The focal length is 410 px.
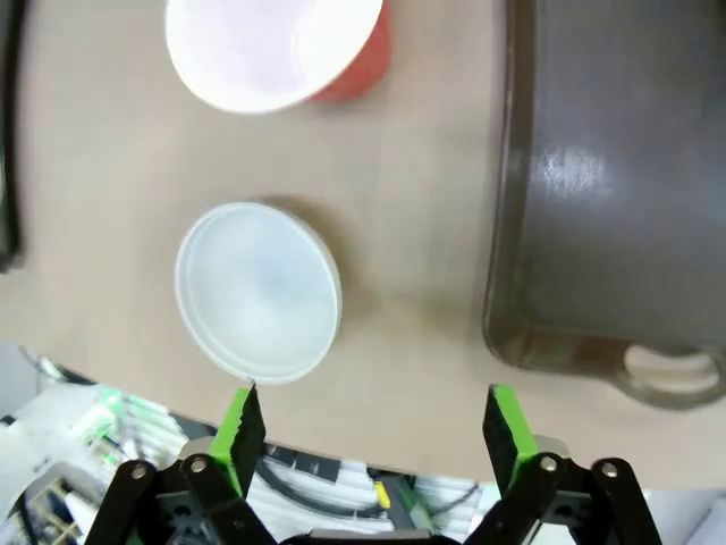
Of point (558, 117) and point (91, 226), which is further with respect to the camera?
point (91, 226)

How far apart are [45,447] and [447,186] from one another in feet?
2.325

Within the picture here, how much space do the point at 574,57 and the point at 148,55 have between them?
1.003ft

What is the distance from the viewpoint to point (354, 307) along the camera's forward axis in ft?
0.917

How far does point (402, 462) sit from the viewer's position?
31.0cm

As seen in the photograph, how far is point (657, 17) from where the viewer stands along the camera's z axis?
0.167 metres

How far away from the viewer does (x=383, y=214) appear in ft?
0.838

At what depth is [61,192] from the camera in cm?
32.3

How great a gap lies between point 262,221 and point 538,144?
0.180 m

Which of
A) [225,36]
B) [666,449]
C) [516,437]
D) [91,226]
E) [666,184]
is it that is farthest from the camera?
[91,226]

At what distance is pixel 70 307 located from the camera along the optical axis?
0.364 metres

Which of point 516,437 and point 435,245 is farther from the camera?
point 435,245

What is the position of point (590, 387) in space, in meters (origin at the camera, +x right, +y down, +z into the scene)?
(0.156, 0.074, 0.254)

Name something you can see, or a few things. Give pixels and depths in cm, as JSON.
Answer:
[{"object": "bowl", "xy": [259, 291], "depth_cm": 29.3}, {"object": "cup", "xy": [285, 51], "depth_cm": 15.3}]

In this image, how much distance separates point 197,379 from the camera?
0.338m

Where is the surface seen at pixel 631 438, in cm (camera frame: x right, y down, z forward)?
(20.3, 12.1, 25.7)

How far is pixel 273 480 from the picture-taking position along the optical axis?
0.547 metres

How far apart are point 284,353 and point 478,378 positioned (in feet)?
0.446
